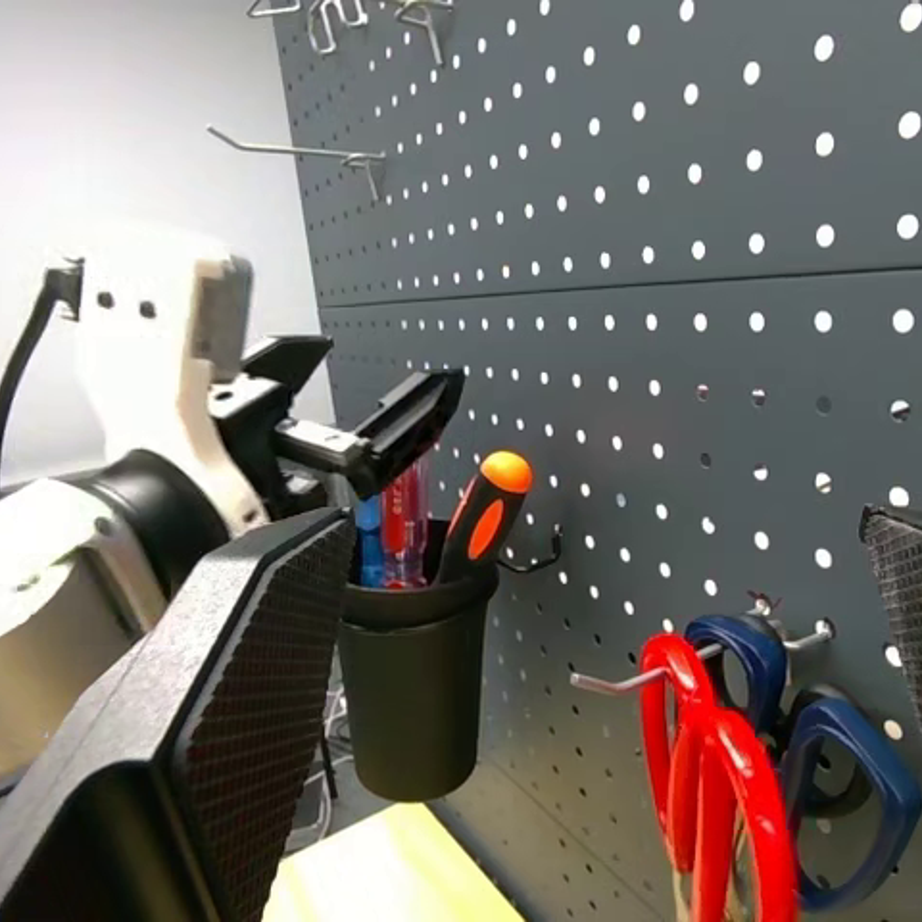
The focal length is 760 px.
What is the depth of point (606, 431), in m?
0.307
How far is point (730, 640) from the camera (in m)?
0.218
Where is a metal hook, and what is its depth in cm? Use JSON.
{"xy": [823, 632], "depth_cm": 22.8}
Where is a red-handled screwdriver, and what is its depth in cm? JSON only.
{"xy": [494, 494], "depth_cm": 32.1}
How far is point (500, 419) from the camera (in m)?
0.382
